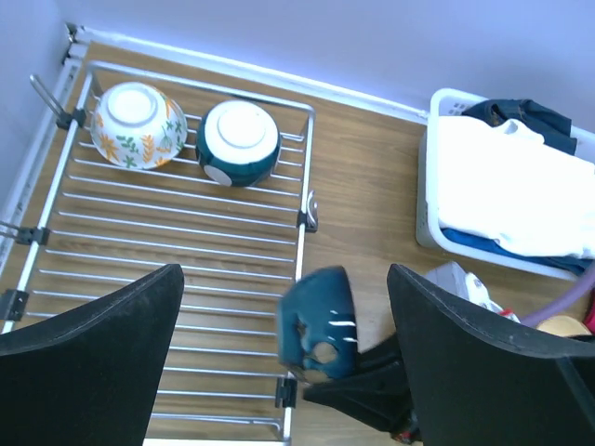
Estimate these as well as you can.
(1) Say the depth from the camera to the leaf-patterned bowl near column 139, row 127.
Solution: 43.5 centimeters
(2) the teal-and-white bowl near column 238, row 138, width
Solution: 10.2 centimeters
